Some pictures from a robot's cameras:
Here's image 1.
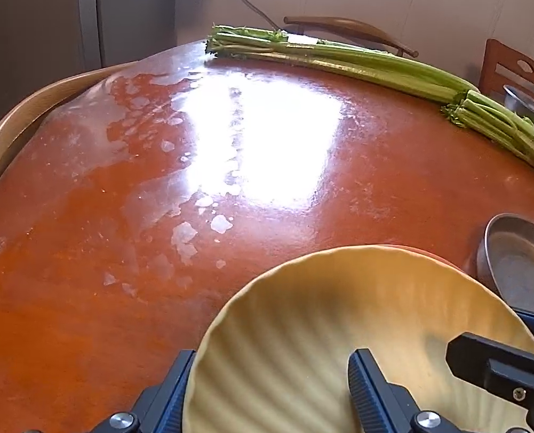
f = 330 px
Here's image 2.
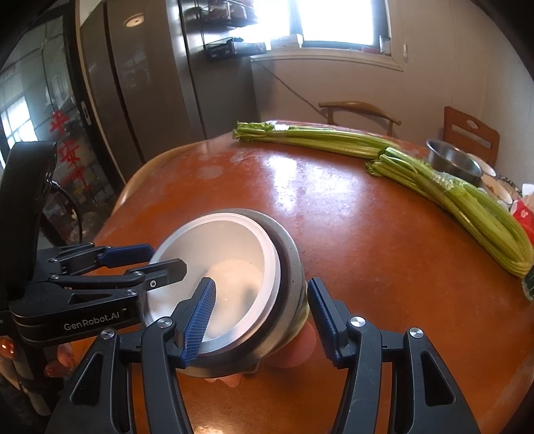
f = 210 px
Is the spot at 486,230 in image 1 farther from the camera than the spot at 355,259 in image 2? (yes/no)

No

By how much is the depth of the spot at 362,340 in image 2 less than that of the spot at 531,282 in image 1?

12.9 cm

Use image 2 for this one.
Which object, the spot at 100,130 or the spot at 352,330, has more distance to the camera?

The spot at 100,130

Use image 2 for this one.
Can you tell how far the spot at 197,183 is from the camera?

38.6 cm

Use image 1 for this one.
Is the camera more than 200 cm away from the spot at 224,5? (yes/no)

No

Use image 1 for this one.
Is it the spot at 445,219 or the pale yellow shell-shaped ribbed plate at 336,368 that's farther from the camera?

The spot at 445,219

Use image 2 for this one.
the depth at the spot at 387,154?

34.3 cm

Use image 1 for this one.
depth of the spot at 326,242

19.7 cm

